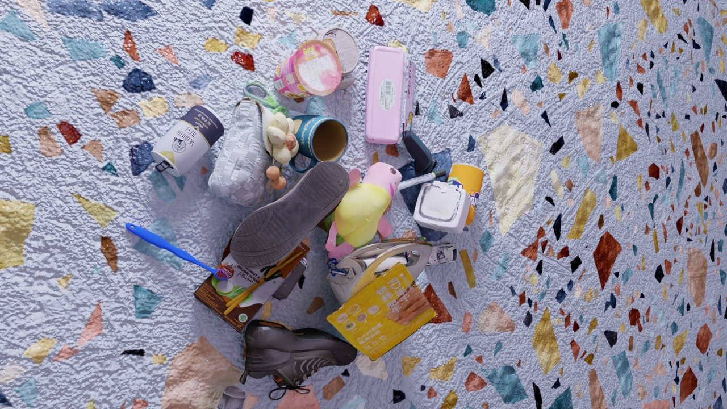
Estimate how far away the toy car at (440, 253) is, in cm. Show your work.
Edge pixels: (428, 260), (457, 255)
Actual span ≈ 6.7 cm
Apparent span = √((457 − 428)² + (260 − 255)²) = 29 px
Focal length ≈ 520 px
Distance from the camera = focal length × actual span ÷ apparent span = 520 × 6.7 ÷ 29 = 120.1 cm
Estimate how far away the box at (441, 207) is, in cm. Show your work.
Edge pixels: (416, 200), (468, 212)
Actual span ≈ 11.6 cm
Apparent span = √((468 − 416)² + (212 − 200)²) = 53 px
Distance from the camera = focal length × actual span ÷ apparent span = 520 × 11.6 ÷ 53 = 113.8 cm
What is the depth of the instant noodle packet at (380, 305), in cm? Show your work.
Edge pixels: (346, 340), (417, 287)
Actual span ≈ 16.4 cm
Apparent span = √((417 − 346)² + (340 − 287)²) = 89 px
Distance from the camera = focal length × actual span ÷ apparent span = 520 × 16.4 ÷ 89 = 95.8 cm
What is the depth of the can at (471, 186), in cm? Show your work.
Edge pixels: (479, 168), (465, 227)
Actual span ≈ 14.0 cm
Apparent span = √((479 − 465)² + (227 − 168)²) = 61 px
Distance from the camera = focal length × actual span ÷ apparent span = 520 × 14.0 ÷ 61 = 119.3 cm
